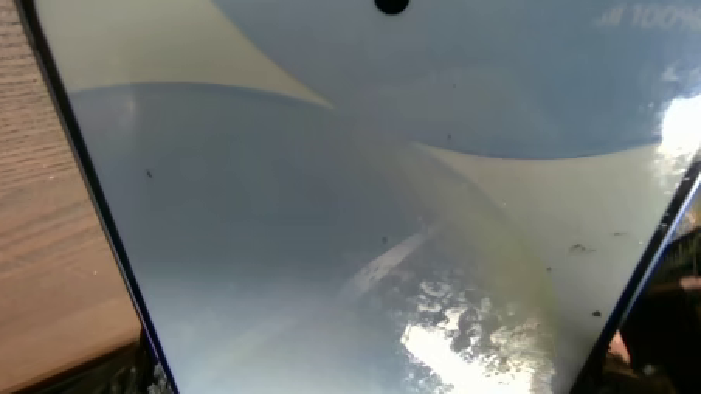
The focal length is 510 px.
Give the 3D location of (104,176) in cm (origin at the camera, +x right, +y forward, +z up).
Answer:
(-2.9, 6.2, 0.3)

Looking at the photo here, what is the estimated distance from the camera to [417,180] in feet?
0.193

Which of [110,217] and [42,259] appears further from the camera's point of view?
[42,259]

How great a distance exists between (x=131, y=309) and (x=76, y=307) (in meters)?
0.040

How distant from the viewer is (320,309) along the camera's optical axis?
7.4 cm

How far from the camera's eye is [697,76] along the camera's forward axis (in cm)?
4.9

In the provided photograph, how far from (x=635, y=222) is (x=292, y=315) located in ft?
0.159

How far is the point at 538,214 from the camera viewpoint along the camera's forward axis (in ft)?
0.196

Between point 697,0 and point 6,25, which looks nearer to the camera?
point 697,0

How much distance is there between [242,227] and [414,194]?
2.3cm

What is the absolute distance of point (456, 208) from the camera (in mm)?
61

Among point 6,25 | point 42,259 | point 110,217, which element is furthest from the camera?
point 42,259

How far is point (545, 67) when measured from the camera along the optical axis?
0.050 metres

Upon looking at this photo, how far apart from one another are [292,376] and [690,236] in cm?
27.8

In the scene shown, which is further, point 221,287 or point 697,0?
point 221,287

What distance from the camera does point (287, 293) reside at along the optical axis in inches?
2.87

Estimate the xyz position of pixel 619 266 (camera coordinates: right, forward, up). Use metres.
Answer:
(0.035, 0.064, -0.009)

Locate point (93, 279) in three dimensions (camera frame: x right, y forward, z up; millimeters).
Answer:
(-125, 253, -41)

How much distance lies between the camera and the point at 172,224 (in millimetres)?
66

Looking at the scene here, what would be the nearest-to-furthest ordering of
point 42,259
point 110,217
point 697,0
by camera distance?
point 697,0, point 110,217, point 42,259

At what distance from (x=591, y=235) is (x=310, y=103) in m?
0.038

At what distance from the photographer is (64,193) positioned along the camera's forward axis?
188mm
